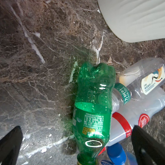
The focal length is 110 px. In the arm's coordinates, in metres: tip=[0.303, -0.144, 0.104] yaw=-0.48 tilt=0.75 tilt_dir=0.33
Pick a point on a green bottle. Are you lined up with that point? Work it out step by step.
Green bottle: at (93, 106)
Spot straight below the gripper: (42, 106)
Gap right in the image ~ 0.055 m
Gap up in the image ~ 0.004 m
Image right, in the arm's axes = (cos(yaw), sin(yaw)) = (cos(-0.48), sin(-0.48)) = (0.887, -0.462)
Image up, in the arm's axes = (-sin(yaw), cos(yaw)) = (0.462, 0.887)
Move = gap right * image right + gap up * image up = 0.055 * (0.887, -0.462) + 0.004 * (0.462, 0.887) = (0.051, -0.022) m
New position = tip + move = (0.303, -0.144) + (0.051, -0.022) = (0.354, -0.166) m
Length of the move = sqrt(0.051**2 + (-0.022)**2) = 0.056 m
Lined up (within 0.02 m)? 0.056 >= 0.02, so no
